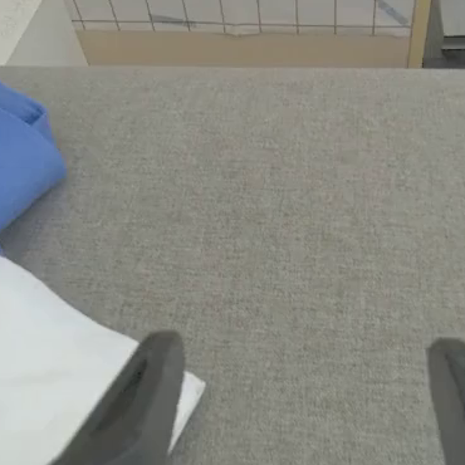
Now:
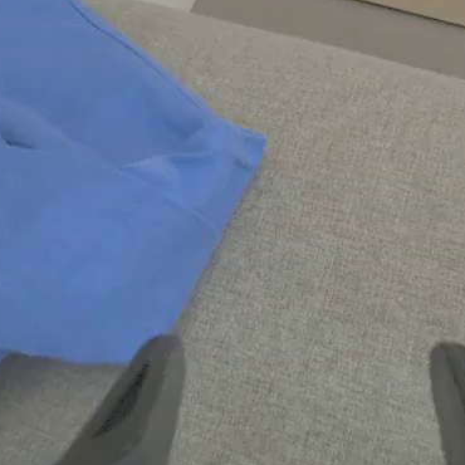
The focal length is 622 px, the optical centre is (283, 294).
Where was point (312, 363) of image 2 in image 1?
[126, 260]
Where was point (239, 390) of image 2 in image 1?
[67, 289]
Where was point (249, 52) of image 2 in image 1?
[68, 74]
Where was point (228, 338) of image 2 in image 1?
[57, 258]
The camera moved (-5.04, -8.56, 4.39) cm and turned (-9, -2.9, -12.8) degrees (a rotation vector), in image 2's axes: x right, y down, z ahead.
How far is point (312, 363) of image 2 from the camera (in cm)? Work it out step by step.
In image 1: (126, 260)
Lens distortion: small
Without the rotation = (126, 260) rotated by (9, 2.9, 12.8) degrees = (178, 131)
Shift in y = 131 - 363 = -232 px
Pixels from centre = 131 - 294 = -163 px
Depth = (focal length · move down - pixels from centre · move ahead) / shift = (622 · (-8.56) - (-163) · 4.39) / (-232) = (-5324.32 - (-715.57)) / (-232) = -4608.75 / (-232) = 19.9 cm
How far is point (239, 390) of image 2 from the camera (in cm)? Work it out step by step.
In image 1: (67, 289)
Lens distortion: small
Without the rotation = (67, 289) rotated by (9, 2.9, 12.8) degrees = (115, 147)
Shift in y = 147 - 390 = -243 px
Pixels from centre = 147 - 294 = -147 px
Depth = (focal length · move down - pixels from centre · move ahead) / shift = (622 · (-8.56) - (-147) · 4.39) / (-243) = (-5324.32 - (-645.33)) / (-243) = -4678.99 / (-243) = 19.3 cm
